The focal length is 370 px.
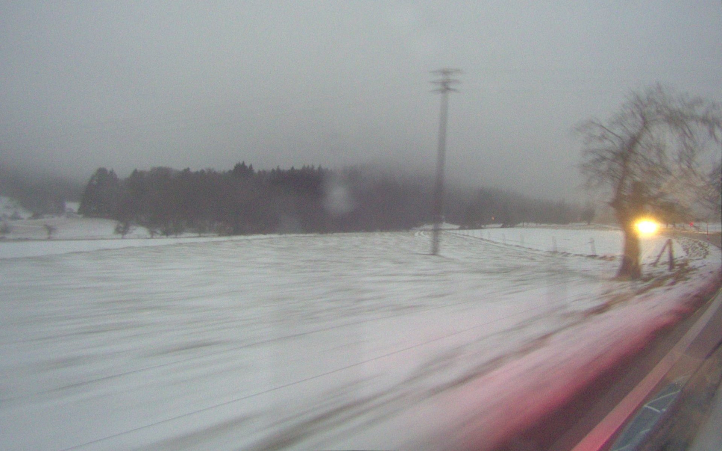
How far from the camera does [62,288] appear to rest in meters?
11.5

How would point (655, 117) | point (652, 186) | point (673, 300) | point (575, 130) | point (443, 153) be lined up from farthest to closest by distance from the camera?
point (443, 153)
point (575, 130)
point (655, 117)
point (652, 186)
point (673, 300)

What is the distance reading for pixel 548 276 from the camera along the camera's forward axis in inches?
524

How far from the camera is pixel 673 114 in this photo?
14740 mm

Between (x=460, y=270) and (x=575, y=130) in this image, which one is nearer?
(x=460, y=270)

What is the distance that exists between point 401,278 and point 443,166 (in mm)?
14908

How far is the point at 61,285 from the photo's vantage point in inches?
490

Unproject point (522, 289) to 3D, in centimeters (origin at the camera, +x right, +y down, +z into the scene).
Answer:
(424, 168, 950)

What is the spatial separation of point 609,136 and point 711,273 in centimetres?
691

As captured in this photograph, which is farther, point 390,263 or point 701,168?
point 390,263

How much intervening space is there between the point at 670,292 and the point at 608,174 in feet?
36.3

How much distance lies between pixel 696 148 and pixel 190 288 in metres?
19.2

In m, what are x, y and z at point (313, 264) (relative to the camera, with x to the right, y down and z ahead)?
(-2.19, 2.11, 19.13)

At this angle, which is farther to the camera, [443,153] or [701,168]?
[443,153]

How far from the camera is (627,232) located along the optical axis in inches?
579

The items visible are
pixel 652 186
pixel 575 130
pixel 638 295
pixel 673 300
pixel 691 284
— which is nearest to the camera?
pixel 673 300

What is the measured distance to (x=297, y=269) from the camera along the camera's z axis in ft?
53.1

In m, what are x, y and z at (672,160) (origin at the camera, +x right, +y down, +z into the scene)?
(12.07, -2.23, 14.24)

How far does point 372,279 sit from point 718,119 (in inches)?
560

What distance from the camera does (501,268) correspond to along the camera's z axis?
16.4 metres

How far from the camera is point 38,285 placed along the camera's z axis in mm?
12199

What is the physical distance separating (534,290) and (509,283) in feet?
4.06

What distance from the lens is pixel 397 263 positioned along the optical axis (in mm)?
19034
